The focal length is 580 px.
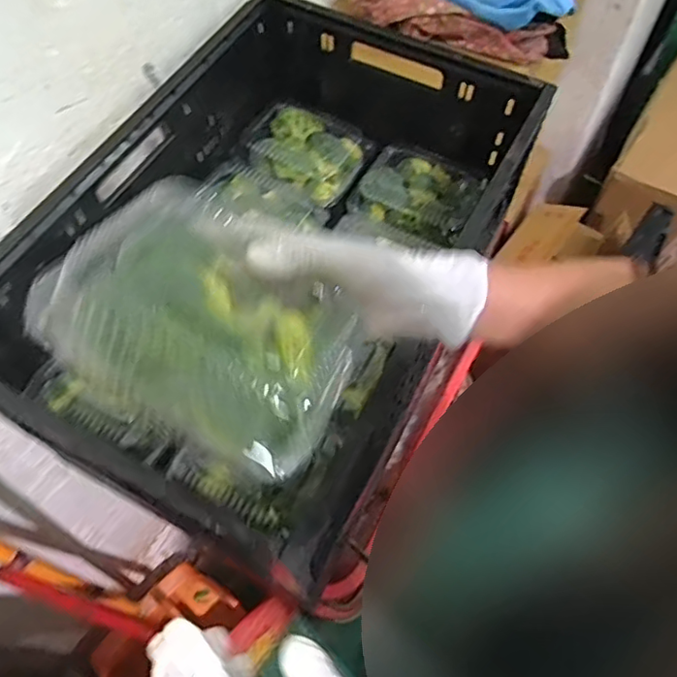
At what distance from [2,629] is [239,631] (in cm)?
42.9

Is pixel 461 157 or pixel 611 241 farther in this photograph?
pixel 611 241

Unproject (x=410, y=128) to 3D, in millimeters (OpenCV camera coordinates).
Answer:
(99, -288, 800)

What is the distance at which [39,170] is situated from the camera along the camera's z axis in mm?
609

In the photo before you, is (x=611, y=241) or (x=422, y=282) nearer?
(x=422, y=282)

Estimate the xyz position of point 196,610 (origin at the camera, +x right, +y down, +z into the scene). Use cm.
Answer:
(-30.6, 58.7, 125.8)

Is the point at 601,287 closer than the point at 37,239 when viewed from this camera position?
Yes

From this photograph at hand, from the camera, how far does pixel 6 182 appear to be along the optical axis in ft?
1.919

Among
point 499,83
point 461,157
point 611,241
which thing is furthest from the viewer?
point 611,241

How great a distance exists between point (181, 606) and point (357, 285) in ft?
3.647

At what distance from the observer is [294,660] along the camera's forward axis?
0.299 m

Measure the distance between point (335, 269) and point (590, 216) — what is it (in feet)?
3.395

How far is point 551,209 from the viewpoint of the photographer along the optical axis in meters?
1.176

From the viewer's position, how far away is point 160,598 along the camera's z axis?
3.924ft

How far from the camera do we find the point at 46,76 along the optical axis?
575 mm

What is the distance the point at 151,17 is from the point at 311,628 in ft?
3.733

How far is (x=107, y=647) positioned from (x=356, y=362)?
1.024 metres

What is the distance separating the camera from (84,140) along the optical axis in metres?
0.645

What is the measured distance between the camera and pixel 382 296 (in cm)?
38.0

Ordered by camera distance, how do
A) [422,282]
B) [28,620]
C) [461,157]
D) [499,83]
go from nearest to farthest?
[422,282]
[499,83]
[461,157]
[28,620]

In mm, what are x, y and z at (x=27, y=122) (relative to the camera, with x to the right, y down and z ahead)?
(-307, -213, 577)

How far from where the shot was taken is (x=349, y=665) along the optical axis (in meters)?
1.222

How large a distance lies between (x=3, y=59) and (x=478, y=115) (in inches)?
20.68
